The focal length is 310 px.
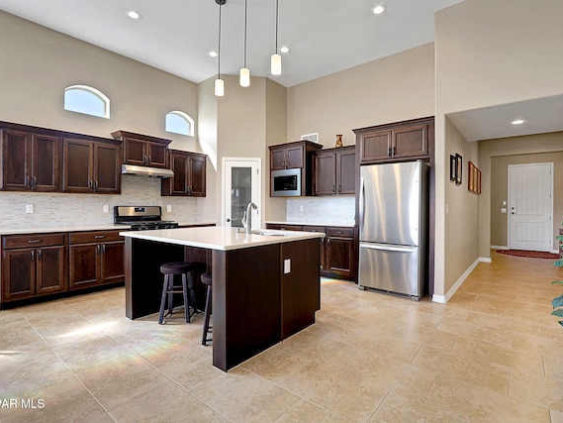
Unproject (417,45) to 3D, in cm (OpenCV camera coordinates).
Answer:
(206, -252, 463)

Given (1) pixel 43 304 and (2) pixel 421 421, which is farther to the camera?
(1) pixel 43 304

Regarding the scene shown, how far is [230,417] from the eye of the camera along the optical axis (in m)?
1.76

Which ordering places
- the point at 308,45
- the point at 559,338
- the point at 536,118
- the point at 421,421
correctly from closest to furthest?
the point at 421,421
the point at 559,338
the point at 536,118
the point at 308,45

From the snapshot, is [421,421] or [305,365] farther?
[305,365]

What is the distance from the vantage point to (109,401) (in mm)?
1922

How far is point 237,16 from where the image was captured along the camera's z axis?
160 inches

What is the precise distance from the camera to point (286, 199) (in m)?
6.29

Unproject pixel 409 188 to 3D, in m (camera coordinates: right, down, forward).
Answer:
(1.62, -0.29, 3.88)

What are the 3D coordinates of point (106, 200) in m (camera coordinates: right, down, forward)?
(-2.70, -0.17, 4.89)

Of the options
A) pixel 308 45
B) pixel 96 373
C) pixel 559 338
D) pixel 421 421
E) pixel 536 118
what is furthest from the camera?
pixel 308 45

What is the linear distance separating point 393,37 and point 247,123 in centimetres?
280

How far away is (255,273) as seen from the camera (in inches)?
98.0

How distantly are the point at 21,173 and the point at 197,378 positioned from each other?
3.49 m

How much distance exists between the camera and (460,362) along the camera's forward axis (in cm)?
233

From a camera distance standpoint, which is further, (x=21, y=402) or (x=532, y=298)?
(x=532, y=298)

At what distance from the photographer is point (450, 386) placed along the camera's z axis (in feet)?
6.62

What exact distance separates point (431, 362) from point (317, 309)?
1142 millimetres

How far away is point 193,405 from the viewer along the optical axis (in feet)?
6.14

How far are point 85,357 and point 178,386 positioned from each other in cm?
95

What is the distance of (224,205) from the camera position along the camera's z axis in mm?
5838

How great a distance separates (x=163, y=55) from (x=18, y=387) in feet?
15.7

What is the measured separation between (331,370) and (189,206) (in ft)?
14.8
